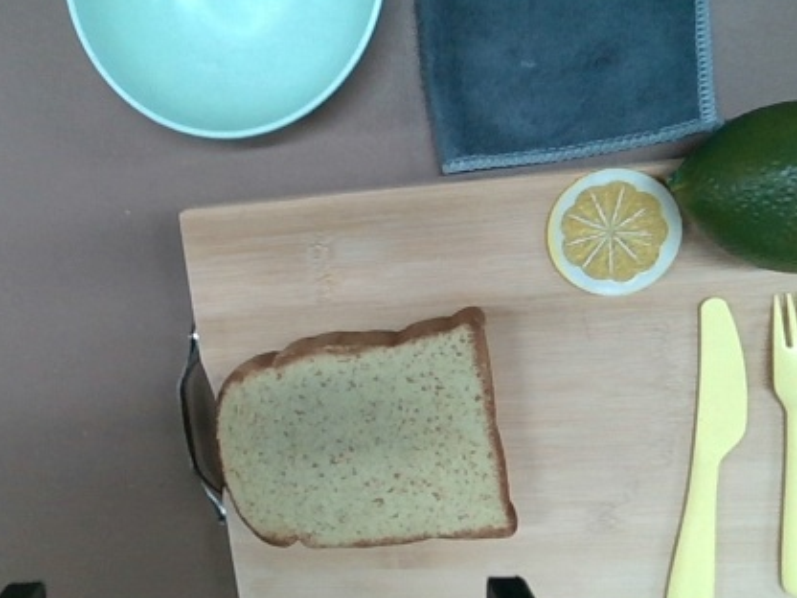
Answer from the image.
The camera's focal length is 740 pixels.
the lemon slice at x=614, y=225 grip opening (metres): 0.06
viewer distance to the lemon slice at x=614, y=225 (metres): 0.33
